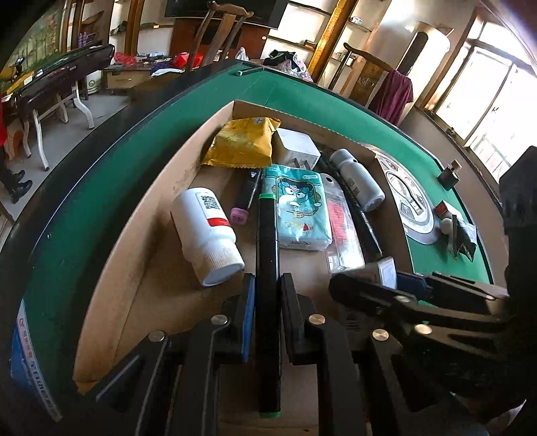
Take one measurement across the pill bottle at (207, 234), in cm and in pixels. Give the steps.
Actual size ≈ 3.1 cm
Opposite edges: (181, 247), (229, 224)
Apparent size = √((229 - 181)² + (247 - 224)²) = 53 px
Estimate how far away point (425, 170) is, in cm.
44.5
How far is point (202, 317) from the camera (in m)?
0.113
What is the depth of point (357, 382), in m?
0.043
